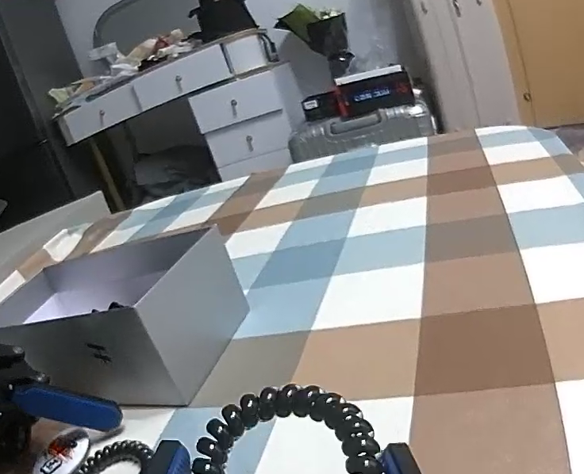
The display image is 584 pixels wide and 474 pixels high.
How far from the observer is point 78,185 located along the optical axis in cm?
207.2

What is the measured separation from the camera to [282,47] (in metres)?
2.044

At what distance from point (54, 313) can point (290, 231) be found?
21.9cm

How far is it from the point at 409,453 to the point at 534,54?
227.3 cm

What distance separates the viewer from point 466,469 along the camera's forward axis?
0.511 ft

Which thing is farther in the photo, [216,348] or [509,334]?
[216,348]

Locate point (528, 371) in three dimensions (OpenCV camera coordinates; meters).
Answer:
(0.104, 0.055, 0.192)

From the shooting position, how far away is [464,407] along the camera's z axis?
18.5 cm

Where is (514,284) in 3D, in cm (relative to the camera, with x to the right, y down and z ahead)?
(12.5, 2.3, 25.5)

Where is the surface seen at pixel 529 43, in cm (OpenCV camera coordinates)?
(104.1, -90.7, 189.2)

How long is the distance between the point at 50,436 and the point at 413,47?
2116 millimetres

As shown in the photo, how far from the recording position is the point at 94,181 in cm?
216.9

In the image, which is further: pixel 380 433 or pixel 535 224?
pixel 535 224

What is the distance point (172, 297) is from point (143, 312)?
2.6 centimetres

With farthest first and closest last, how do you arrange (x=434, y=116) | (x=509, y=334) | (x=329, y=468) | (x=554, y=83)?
(x=554, y=83), (x=434, y=116), (x=509, y=334), (x=329, y=468)

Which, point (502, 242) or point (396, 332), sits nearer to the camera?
point (396, 332)

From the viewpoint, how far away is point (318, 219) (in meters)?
0.447

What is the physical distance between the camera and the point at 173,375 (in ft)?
0.788

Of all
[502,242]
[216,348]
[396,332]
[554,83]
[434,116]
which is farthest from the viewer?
[554,83]

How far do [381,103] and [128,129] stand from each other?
1392 millimetres

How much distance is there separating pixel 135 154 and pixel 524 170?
2167 millimetres

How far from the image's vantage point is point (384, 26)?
6.539 feet

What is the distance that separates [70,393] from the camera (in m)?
0.224
